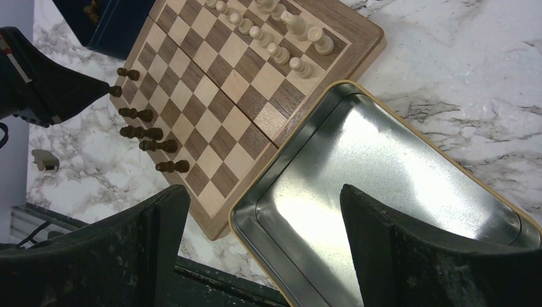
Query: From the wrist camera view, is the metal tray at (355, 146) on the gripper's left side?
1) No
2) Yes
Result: 1) No
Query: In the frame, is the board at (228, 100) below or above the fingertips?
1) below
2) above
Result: 2) above
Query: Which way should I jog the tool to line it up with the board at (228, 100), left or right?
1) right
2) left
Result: 2) left
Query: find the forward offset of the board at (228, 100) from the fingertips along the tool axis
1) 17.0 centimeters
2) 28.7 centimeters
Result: 1) 17.0 centimeters
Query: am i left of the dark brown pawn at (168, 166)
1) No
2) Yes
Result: 1) No
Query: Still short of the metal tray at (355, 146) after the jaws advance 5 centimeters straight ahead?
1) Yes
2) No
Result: 1) Yes
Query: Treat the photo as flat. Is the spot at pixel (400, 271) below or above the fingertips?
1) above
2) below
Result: 2) below
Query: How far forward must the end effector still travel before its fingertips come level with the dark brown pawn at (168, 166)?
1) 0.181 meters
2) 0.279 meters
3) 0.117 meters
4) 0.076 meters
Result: 3) 0.117 meters
